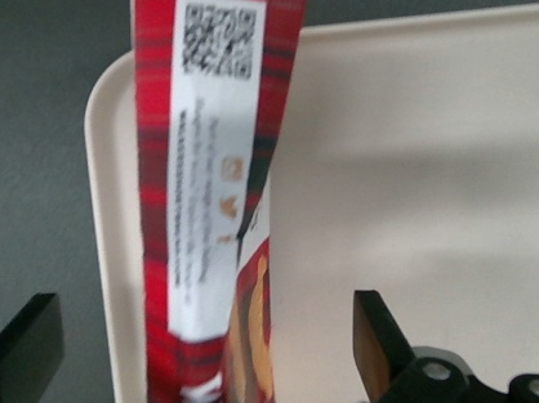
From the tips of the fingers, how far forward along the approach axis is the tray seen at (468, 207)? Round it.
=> Around 7 cm forward.
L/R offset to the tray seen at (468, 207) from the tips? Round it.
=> Best guess: 12 cm to the right.
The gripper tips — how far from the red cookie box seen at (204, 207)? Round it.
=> Distance is 7 cm.
